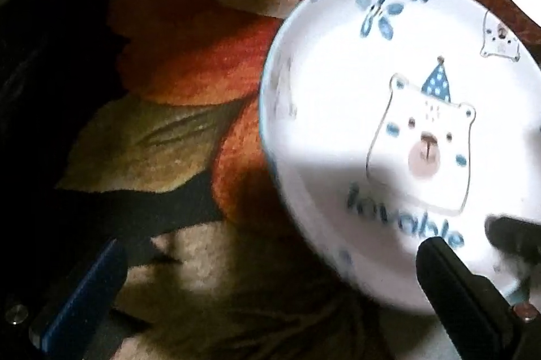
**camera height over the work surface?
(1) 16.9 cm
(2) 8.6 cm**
(1)

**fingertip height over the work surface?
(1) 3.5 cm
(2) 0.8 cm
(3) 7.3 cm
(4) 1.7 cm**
(1)

